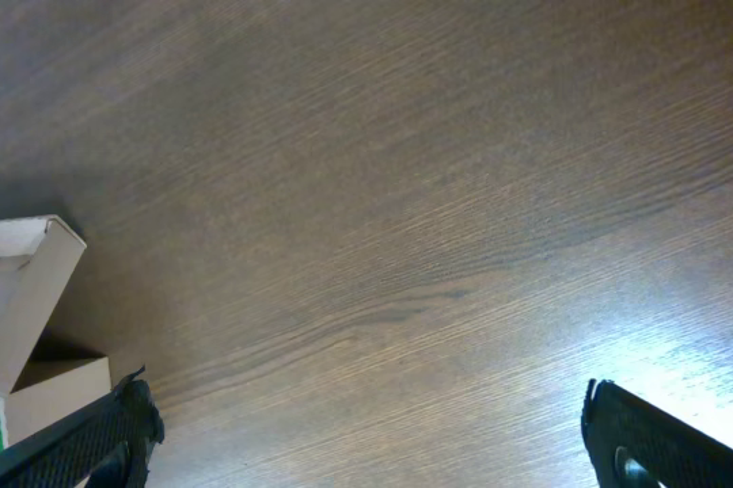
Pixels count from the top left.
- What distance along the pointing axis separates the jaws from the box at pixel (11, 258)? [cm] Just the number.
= 26.5
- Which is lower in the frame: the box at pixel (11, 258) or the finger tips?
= the finger tips
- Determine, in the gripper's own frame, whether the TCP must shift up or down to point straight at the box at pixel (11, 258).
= down
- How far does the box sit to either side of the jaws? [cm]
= 31.7 left
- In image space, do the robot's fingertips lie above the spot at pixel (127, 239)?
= no
